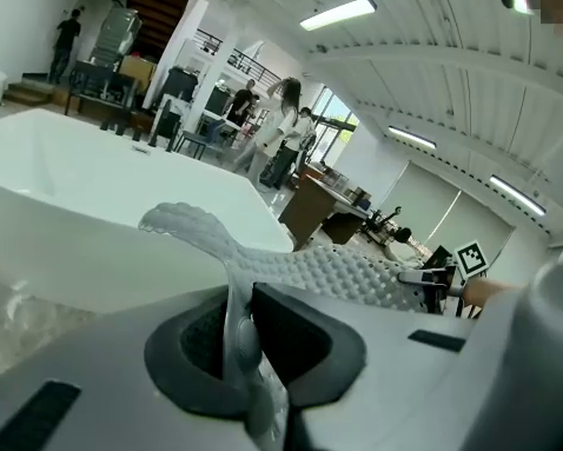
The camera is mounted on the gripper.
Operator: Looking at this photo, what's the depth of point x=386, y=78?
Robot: The range from the camera to point x=386, y=78 is 2.31m.
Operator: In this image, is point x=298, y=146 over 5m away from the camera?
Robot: no
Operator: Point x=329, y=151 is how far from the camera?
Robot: Point x=329, y=151 sits 5.83m from the camera.
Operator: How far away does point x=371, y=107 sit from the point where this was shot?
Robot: The range from the camera to point x=371, y=107 is 3.66m.
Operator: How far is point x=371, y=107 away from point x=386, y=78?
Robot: Point x=386, y=78 lies at a distance from point x=371, y=107 of about 1.44m.
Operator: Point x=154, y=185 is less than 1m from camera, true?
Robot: yes
